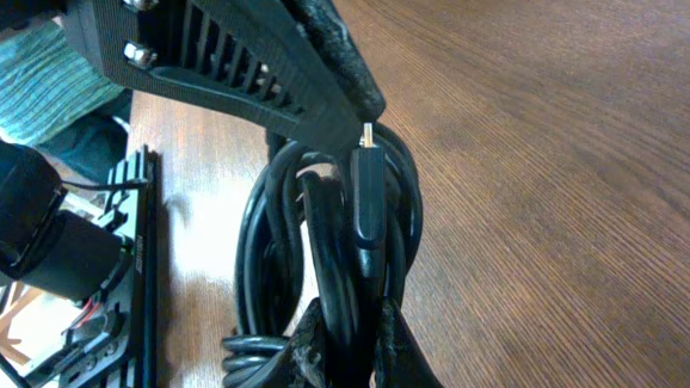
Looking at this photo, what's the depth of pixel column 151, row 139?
55.5 cm
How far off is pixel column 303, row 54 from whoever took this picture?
9.1 cm
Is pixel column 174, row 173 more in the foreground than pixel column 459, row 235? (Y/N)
N
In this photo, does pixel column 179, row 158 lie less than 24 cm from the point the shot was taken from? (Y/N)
N
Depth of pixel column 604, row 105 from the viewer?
23.3 cm
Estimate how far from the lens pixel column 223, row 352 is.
27.6 cm
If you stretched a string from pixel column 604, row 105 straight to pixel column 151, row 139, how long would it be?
54.3 cm
